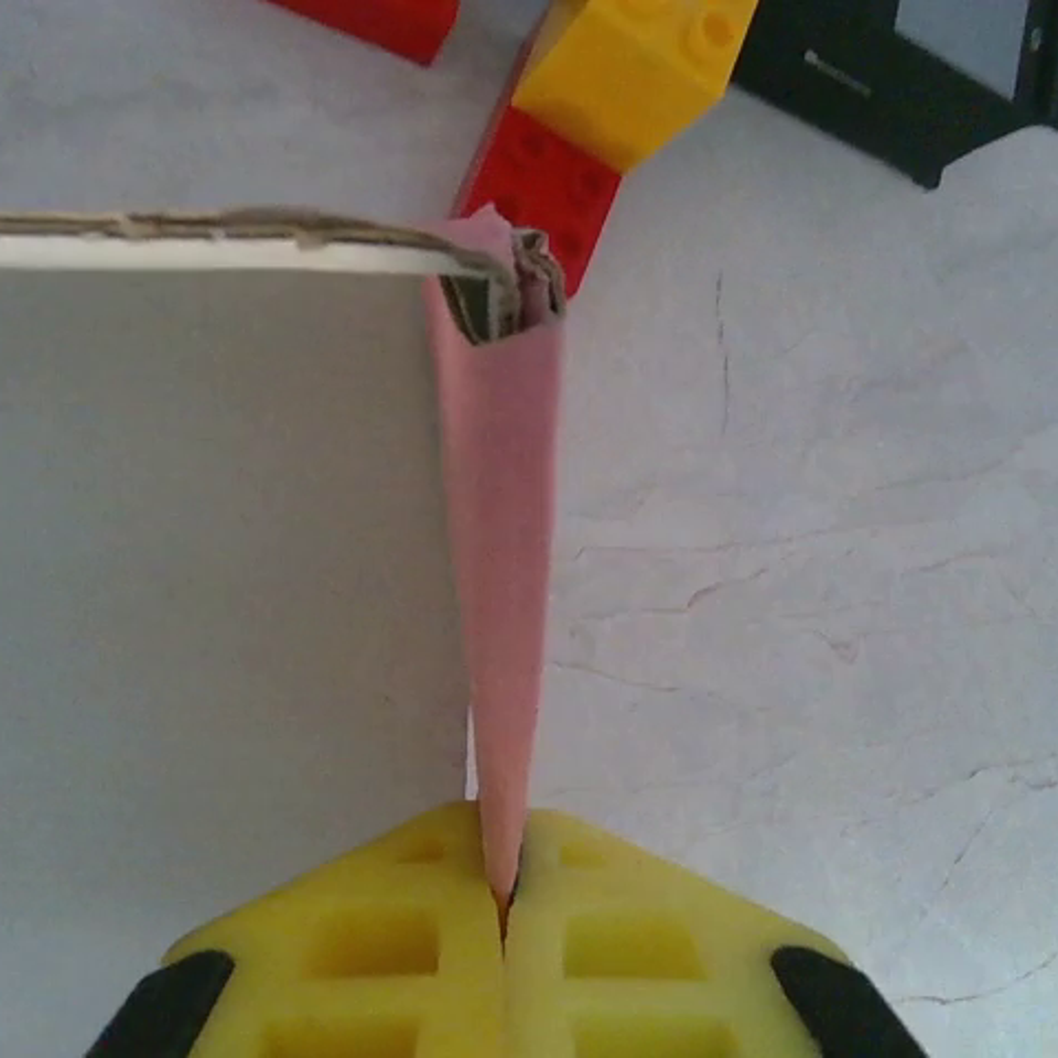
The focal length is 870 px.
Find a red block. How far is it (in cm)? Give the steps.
Location: (543, 181)
Edges: (476, 159), (599, 236)
Span in the image = √((599 - 476)² + (236 - 159)²) = 145 px
True span ≈ 3.3 cm
Distance from the camera = focal length · true span / span in the image = 870 · 3.3 / 145 = 19.8 cm
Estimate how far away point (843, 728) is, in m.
0.246
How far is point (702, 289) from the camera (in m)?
0.233
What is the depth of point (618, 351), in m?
0.223
